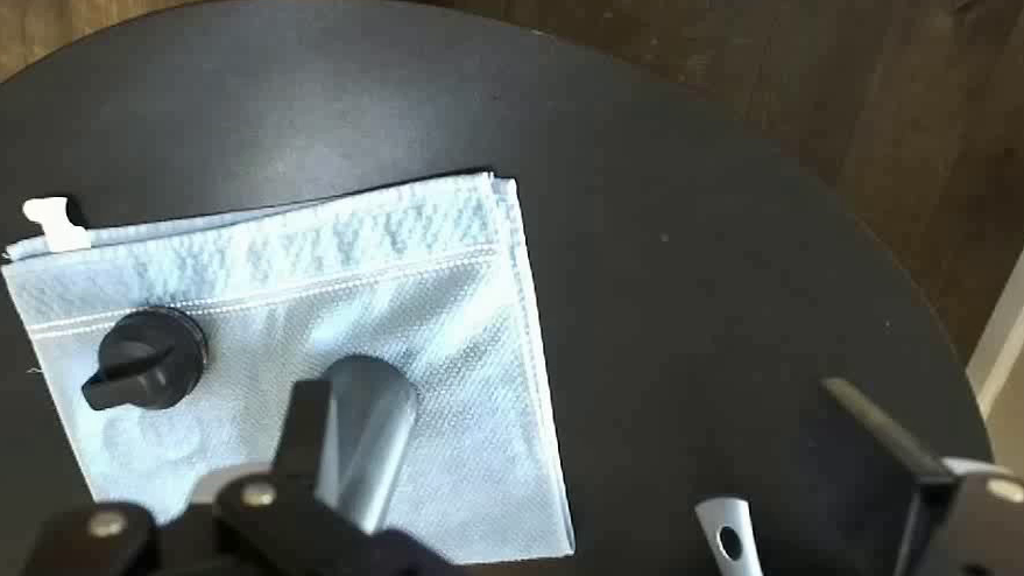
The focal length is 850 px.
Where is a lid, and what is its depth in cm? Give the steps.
Pixel: (149, 359)
Edges: (97, 359), (205, 359)
Size in pixels = 205 − 97 = 108 px
Actual size ≈ 7.3 cm
Distance = focal length × actual size / size in pixels = 850 × 7.3 / 108 = 57.5 cm
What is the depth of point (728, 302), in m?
0.564
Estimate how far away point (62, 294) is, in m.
0.644
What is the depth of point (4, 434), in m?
0.735
